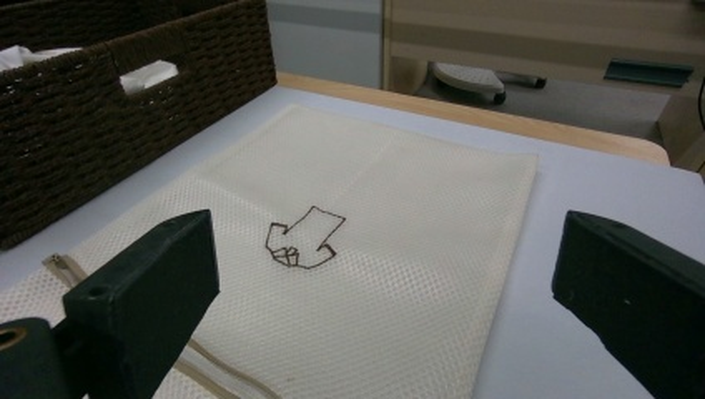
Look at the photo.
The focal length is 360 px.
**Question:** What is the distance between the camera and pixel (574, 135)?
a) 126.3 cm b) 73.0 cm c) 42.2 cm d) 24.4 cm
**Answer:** c

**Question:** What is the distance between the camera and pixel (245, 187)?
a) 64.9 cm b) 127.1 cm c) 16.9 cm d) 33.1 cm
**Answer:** d

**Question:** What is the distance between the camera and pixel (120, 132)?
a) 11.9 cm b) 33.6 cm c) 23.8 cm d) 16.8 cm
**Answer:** b

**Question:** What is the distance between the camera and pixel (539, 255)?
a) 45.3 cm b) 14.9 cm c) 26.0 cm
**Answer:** c

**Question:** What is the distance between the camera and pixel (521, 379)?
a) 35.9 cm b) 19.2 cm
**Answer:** b

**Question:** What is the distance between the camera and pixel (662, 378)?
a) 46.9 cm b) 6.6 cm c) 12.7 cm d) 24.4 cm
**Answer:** b

